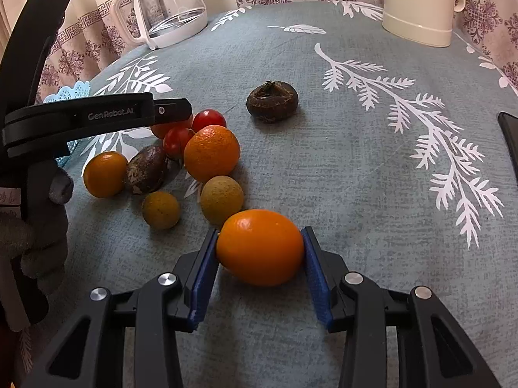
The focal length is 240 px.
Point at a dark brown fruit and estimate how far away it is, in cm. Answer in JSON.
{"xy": [272, 101], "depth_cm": 18.0}
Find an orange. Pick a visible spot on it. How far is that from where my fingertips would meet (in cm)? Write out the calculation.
Where the fingertips would meet: pixel (262, 238), depth: about 12.9 cm
Orange: pixel (259, 243), depth: about 9.7 cm
Forward = object depth - fingertip depth = 9.7 - 12.9 = -3.2 cm
Right of the fingertips: about -0.2 cm
Down from the fingertips: about -0.7 cm
Distance = sqrt(forward^2 + right^2 + down^2) = sqrt((-3.2)^2 + (-0.2)^2 + (-0.7)^2) = 3.3 cm
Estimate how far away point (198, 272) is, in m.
0.081
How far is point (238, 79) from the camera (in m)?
0.249
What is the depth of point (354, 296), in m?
0.066
